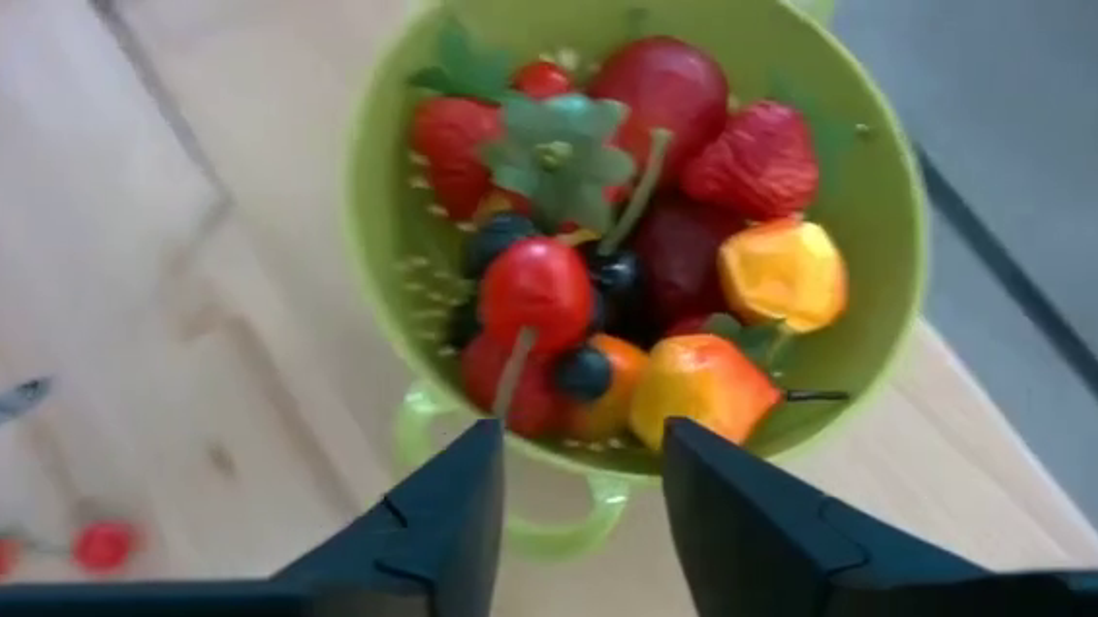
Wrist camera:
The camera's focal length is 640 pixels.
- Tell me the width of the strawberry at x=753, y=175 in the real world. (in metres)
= 0.029
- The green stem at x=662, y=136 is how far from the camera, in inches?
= 6.5
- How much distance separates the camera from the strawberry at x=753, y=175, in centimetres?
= 16.1
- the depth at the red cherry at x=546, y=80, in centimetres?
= 18.1
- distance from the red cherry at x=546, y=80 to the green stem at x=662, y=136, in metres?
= 0.040
